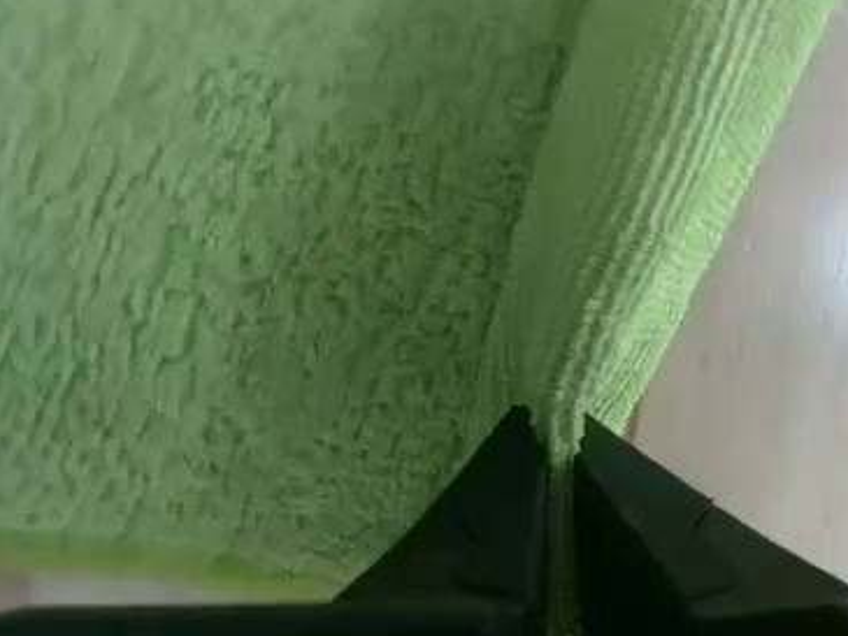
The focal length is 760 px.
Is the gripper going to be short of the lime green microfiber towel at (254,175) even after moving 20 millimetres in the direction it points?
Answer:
no
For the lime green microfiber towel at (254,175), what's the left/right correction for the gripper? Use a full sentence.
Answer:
The horizontal offset in the image from the tool tip to the lime green microfiber towel at (254,175) is 44 millimetres left.
